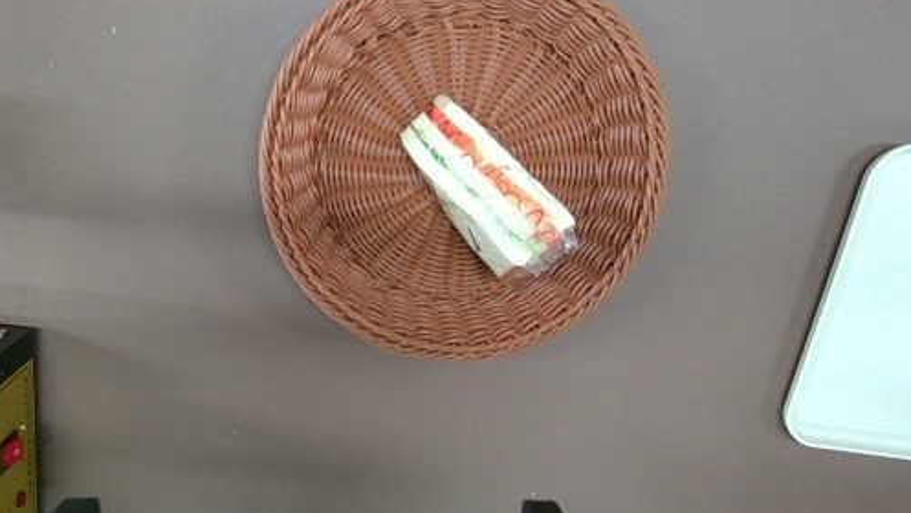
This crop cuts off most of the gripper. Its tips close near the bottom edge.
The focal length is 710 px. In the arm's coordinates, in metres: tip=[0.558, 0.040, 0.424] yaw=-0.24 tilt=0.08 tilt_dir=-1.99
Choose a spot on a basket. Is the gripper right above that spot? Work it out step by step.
Basket: pixel (497, 30)
Going straight down, the gripper lands at: (358, 220)
Error right in the picture ≈ 0.105 m
Error up in the picture ≈ 0.141 m
Picture right, in the arm's axes = (cos(yaw), sin(yaw)) = (cos(-0.24), sin(-0.24)) = (0.971, -0.238)
Picture up, in the arm's axes = (-sin(yaw), cos(yaw)) = (0.238, 0.971)
Move = error right × picture right + error up × picture up = 0.105 × (0.971, -0.238) + 0.141 × (0.238, 0.971) = (0.136, 0.112) m
New position = tip + move = (0.558, 0.040) + (0.136, 0.112) = (0.694, 0.152) m
Length of the move = √(0.136² + 0.112²) = 0.176 m
Lined up (within 0.02 m)? 0.176 ≥ 0.02, so no
